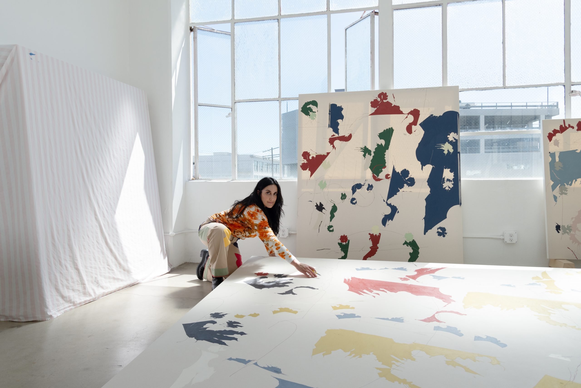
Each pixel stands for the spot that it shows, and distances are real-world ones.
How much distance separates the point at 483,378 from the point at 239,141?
329cm

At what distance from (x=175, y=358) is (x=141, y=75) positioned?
3337 millimetres

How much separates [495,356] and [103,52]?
3912mm

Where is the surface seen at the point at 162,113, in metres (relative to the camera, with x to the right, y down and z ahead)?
(-1.37, -0.86, 3.66)

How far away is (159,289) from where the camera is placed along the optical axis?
9.81 feet

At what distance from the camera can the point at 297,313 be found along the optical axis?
1.63m

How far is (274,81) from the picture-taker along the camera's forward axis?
3.81 metres

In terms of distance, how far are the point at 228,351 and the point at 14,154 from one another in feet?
6.83

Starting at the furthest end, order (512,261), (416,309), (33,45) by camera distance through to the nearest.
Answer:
(512,261)
(33,45)
(416,309)

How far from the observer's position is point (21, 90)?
231cm

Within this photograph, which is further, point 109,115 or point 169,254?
point 169,254

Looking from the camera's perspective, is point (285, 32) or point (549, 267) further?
point (285, 32)

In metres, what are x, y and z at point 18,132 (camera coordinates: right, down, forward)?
(-1.83, -0.42, 2.31)

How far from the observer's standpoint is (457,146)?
10.1ft

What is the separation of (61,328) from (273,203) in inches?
62.7

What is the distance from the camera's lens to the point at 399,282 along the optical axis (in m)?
2.09

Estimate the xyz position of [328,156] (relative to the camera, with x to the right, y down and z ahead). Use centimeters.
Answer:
(37, -36, 330)

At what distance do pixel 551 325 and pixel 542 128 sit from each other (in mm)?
2279

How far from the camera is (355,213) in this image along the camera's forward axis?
320 cm

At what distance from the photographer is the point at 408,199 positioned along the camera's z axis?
10.2 ft

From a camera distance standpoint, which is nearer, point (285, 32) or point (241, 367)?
point (241, 367)

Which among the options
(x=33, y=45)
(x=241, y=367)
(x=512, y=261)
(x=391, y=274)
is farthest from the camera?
(x=512, y=261)

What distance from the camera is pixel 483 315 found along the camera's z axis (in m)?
1.59
